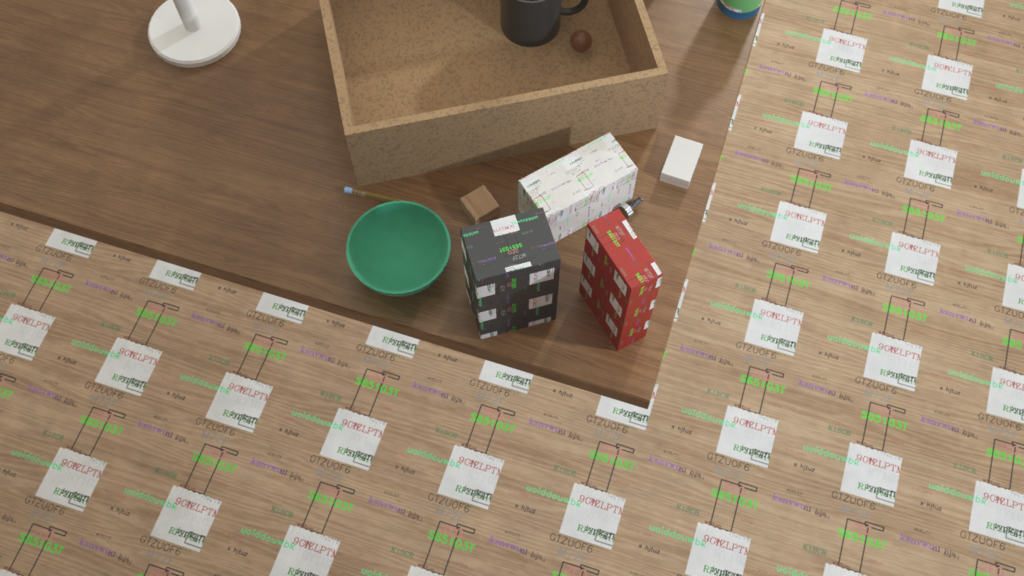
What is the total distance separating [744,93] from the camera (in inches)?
95.18

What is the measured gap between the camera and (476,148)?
1.362 m

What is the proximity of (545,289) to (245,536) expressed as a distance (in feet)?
3.492

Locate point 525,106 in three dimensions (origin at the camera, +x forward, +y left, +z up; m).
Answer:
(1.301, -0.016, 0.221)

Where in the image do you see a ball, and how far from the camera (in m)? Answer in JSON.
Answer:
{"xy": [581, 41], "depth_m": 1.438}

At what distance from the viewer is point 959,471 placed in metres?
2.050

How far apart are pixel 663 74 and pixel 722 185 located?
1046 millimetres

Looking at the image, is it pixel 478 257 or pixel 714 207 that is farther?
pixel 714 207

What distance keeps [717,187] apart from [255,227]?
123.9 cm

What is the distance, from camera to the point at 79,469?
2059 millimetres

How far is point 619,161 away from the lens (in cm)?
130.2

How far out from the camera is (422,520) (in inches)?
79.32

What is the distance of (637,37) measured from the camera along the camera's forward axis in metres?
1.378

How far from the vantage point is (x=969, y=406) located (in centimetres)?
210.4

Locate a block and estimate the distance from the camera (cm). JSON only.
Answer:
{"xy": [480, 205], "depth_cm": 134.4}

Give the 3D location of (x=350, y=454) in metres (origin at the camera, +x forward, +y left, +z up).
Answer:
(2.070, 0.312, -0.322)

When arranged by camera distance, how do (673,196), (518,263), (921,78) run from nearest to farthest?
(518,263) < (673,196) < (921,78)

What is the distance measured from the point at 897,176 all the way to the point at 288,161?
1.464 m

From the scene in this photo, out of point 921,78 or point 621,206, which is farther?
point 921,78
